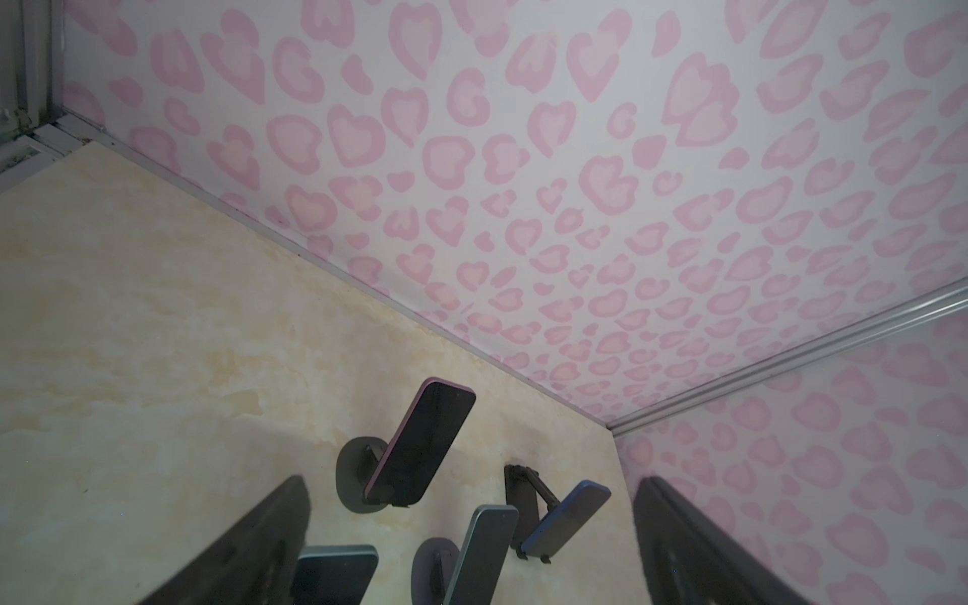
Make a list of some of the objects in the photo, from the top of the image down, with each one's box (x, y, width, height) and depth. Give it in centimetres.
- black smartphone: [364, 378, 112, 128], 35.9 cm
- black phone stand: [335, 437, 53, 77], 41.9 cm
- black phone stand: [504, 464, 56, 100], 58.4 cm
- black smartphone: [521, 480, 90, 77], 49.0 cm
- black smartphone: [443, 505, 75, 100], 37.2 cm
- black phone stand: [411, 537, 49, 68], 42.2 cm
- black smartphone: [290, 546, 88, 59], 24.1 cm

